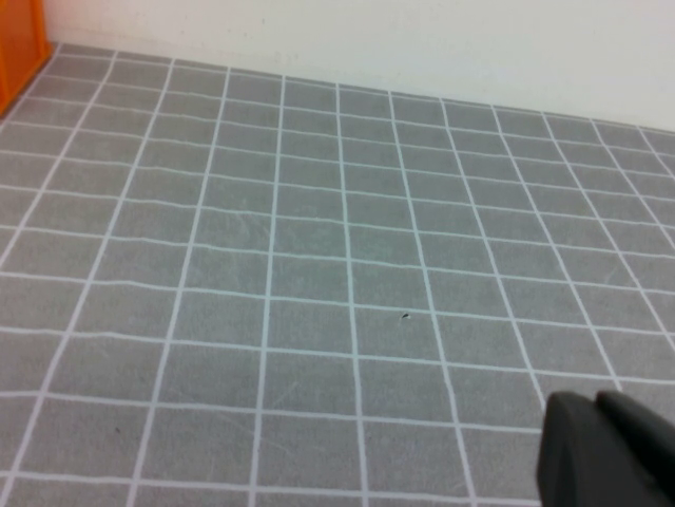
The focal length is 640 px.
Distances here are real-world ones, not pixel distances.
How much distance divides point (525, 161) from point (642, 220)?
10.5 centimetres

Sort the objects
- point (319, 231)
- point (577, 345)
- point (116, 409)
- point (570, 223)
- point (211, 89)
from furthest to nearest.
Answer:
1. point (211, 89)
2. point (570, 223)
3. point (319, 231)
4. point (577, 345)
5. point (116, 409)

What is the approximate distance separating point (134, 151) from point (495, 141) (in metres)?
0.307

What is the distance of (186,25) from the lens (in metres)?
0.567

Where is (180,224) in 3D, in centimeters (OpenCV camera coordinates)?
(-10.0, -2.8, 41.2)

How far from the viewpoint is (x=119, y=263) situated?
14.84 inches

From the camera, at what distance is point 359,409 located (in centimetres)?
32.8

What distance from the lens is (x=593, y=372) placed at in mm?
377

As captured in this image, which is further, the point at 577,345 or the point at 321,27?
the point at 321,27

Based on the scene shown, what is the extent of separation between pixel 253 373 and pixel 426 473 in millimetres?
100

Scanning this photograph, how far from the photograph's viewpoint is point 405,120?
1.873ft

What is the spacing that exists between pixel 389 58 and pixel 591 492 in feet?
1.818

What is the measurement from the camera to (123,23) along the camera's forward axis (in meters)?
0.563

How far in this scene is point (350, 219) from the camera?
1.473ft

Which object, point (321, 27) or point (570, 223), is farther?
point (321, 27)

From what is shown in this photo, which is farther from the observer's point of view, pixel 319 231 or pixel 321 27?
pixel 321 27

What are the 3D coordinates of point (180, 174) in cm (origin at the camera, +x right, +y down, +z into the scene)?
(-10.9, -6.5, 45.3)

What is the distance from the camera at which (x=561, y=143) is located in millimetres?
589

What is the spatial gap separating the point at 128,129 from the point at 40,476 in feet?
0.942

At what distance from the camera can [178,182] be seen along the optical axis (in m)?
0.446

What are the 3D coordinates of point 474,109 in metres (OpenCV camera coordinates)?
(0.132, -0.151, 0.612)

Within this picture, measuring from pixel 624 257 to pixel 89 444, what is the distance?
1.242 feet

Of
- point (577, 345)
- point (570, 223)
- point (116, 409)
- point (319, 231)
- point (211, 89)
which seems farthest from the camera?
point (211, 89)
